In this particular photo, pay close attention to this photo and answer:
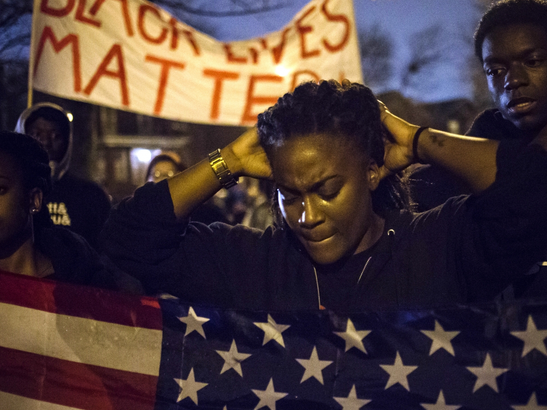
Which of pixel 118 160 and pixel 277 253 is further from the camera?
pixel 118 160

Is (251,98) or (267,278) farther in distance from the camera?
(251,98)

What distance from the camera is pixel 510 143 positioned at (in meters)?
1.98

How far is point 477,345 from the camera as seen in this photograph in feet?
6.12

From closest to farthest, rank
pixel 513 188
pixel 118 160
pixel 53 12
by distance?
1. pixel 513 188
2. pixel 53 12
3. pixel 118 160

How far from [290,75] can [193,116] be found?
957 millimetres

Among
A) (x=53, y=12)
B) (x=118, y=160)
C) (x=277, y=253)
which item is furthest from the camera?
(x=118, y=160)

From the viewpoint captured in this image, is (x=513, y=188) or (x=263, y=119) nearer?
(x=513, y=188)

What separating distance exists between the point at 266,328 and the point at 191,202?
0.50 m

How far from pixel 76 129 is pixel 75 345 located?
620 cm

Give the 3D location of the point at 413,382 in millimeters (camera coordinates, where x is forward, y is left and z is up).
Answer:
(1904, -419, -534)

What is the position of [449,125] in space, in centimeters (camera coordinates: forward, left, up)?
(4571, -1263, 568)

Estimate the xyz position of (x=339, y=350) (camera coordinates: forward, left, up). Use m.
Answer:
(1.97, -0.21, -0.45)

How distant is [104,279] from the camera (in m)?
2.68

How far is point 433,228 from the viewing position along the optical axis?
6.77ft

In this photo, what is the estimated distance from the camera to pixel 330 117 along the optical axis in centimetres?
207

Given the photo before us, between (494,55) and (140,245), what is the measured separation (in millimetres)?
1538

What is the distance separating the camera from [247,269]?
2.20m

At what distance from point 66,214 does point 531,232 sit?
293 centimetres

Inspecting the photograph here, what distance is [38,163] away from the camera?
283 centimetres

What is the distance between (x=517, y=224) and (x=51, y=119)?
3348 mm

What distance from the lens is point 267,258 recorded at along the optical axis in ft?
7.26

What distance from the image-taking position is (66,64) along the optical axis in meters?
5.00
